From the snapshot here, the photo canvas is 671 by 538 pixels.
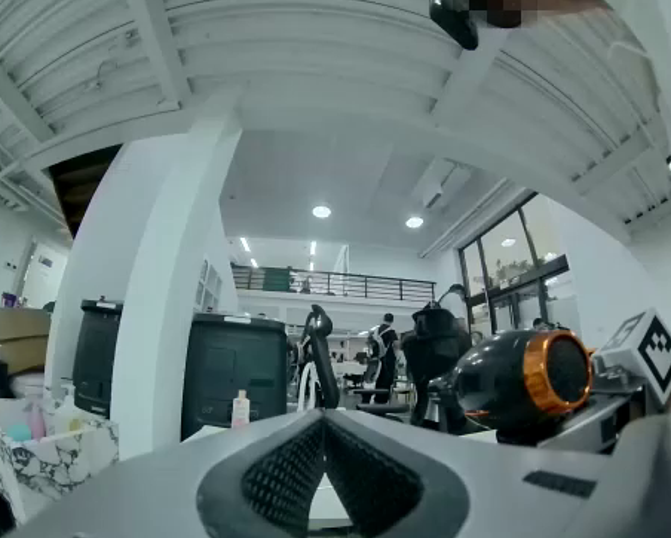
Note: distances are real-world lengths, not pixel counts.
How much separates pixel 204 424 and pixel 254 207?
246.49 inches

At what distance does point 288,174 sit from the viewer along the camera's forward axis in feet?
17.691

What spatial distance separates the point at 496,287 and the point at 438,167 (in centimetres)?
331.8

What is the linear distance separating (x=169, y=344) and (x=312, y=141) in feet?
16.427

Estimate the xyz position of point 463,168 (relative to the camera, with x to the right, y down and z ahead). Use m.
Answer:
(3.046, -2.438, 4.830)

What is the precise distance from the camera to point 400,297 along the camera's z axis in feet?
22.660

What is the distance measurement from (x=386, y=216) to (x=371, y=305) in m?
2.696

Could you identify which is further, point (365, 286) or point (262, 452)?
point (365, 286)

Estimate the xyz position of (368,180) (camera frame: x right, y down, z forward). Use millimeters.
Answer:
(844, -2234, 5514)

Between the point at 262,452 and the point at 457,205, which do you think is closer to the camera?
the point at 262,452

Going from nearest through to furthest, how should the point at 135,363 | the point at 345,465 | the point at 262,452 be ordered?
the point at 262,452
the point at 345,465
the point at 135,363

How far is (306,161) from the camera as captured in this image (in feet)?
16.697

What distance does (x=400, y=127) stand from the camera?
59.06 inches

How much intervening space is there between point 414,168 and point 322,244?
11.538 feet

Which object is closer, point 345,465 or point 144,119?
point 345,465

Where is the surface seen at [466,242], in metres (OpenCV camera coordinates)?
(4.064, -0.872, 6.477)

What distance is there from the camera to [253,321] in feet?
3.434

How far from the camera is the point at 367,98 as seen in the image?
57.45 inches

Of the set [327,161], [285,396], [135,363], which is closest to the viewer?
[135,363]

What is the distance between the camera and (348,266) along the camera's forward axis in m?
7.021

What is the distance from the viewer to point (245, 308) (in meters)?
5.997

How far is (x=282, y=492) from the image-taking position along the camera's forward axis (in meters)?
0.059

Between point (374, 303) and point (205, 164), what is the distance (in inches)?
244.82
